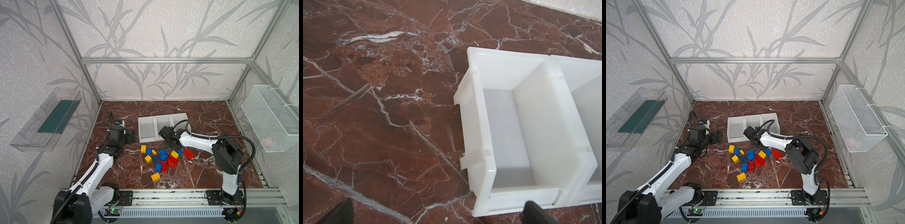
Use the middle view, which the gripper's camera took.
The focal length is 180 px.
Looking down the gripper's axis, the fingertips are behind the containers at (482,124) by 9.3 cm.
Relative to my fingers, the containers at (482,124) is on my right.
